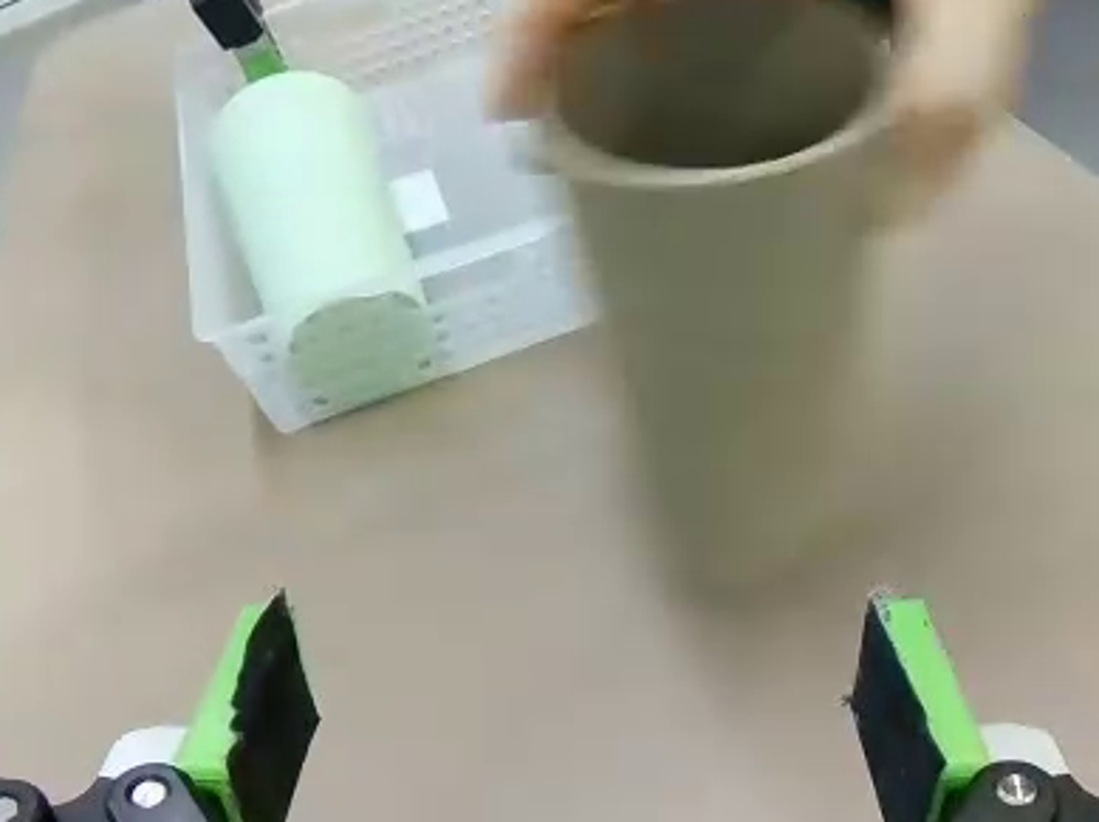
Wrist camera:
- the pale mint green cup at (x=320, y=216) to the brown cup at (x=727, y=320) straight line: 24.7 cm
- the pale mint green cup at (x=320, y=216)_width: 7.0 cm
- the white lattice basket/the brown cup at (x=727, y=320) closer to camera: The brown cup
